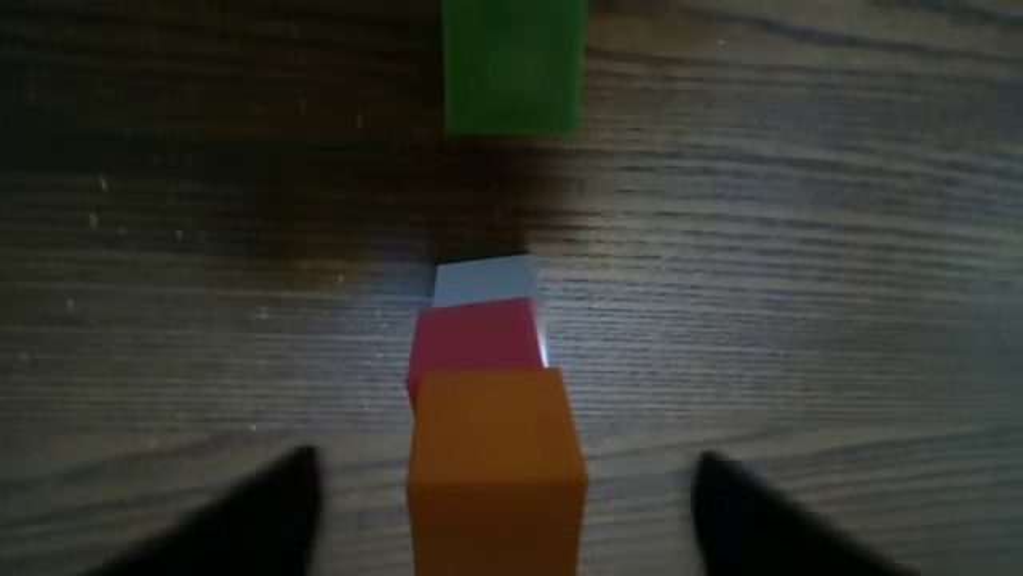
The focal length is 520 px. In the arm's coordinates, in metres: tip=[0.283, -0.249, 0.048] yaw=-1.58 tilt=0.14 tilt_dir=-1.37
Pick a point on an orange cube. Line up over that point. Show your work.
Orange cube: pixel (496, 463)
Spot straight below the gripper: (501, 481)
Offset right in the picture ≈ -0.001 m
Offset up in the picture ≈ 0.017 m
Picture right, in the arm's axes = (cos(yaw), sin(yaw)) = (cos(-1.58), sin(-1.58)) = (-0.009, -1.000)
Picture up, in the arm's axes = (-sin(yaw), cos(yaw)) = (1.000, -0.009)
Move = offset right · picture right + offset up · picture up = -0.001 · (-0.009, -1.000) + 0.017 · (1.000, -0.009) = (0.017, 0.001) m
Target = tip + move = (0.283, -0.249) + (0.017, 0.001) = (0.300, -0.248) m
Length of the move = √(0.017² + 0.001²) = 0.017 m
Lined up before the move (within 0.02 m)? 0.017 < 0.02, so yes
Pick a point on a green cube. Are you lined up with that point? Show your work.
Green cube: pixel (513, 39)
Spot straight below the gripper: (501, 481)
Offset right in the picture ≈ 0.005 m
Offset up in the picture ≈ 0.075 m
Picture right, in the arm's axes = (cos(yaw), sin(yaw)) = (cos(-1.58), sin(-1.58)) = (-0.009, -1.000)
Picture up, in the arm's axes = (-sin(yaw), cos(yaw)) = (1.000, -0.009)
Move = offset right · picture right + offset up · picture up = 0.005 · (-0.009, -1.000) + 0.075 · (1.000, -0.009) = (0.075, -0.006) m
Target = tip + move = (0.283, -0.249) + (0.075, -0.006) = (0.358, -0.255) m
Length of the move = √(0.075² + (-0.006)²) = 0.075 m
Lined up (within 0.02 m)? 0.075 ≥ 0.02, so no
